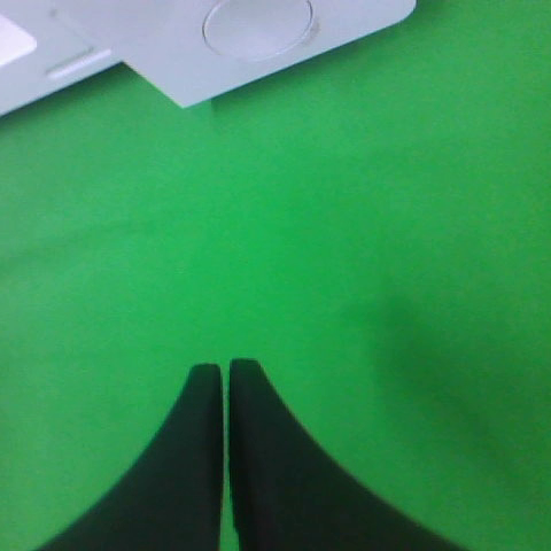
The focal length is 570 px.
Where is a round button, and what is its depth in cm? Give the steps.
Pixel: (242, 29)
Opposite edges: (203, 30), (309, 30)
Size in pixels = 309 - 203 = 106 px
Real size ~ 3.2 cm
Distance = focal length * real size / size in pixels = 570 * 3.2 / 106 = 17.2 cm
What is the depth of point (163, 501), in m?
0.070
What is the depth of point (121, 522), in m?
0.064
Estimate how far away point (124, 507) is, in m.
0.068
